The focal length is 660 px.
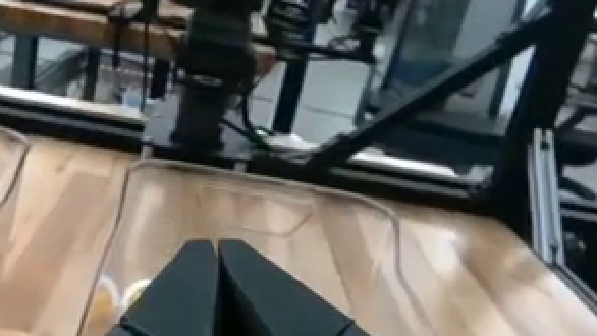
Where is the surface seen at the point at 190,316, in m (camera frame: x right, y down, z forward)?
(-0.013, 0.017, 0.076)

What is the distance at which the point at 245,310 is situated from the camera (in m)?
0.08

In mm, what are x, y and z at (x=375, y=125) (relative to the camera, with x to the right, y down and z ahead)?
(81, -48, 767)

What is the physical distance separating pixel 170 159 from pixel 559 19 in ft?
1.43

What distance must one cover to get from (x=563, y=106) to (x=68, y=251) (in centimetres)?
57.7

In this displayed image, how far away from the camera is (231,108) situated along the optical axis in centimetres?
76.0

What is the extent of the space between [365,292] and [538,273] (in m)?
0.22

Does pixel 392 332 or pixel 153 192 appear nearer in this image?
pixel 392 332

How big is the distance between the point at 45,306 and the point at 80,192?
19.9 centimetres

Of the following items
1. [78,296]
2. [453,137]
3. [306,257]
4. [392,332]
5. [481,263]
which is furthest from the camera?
[453,137]

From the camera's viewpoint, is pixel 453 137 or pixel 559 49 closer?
pixel 559 49

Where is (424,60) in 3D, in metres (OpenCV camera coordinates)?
(0.471, -0.421, 2.704)

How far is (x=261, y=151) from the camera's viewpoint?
2.506 ft

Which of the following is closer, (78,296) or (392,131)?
(78,296)

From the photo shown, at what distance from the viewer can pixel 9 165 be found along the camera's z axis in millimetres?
610

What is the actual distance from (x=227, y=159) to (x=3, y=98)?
28.8cm

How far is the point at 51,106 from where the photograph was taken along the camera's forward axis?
2.523ft

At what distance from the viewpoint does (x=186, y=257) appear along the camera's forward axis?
3.74 inches

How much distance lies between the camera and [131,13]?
1680 mm

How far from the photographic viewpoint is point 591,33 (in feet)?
2.48

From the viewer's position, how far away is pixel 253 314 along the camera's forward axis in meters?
0.08

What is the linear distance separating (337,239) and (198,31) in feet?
0.86

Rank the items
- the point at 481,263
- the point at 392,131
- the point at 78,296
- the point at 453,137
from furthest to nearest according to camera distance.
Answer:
the point at 453,137 > the point at 392,131 > the point at 481,263 > the point at 78,296
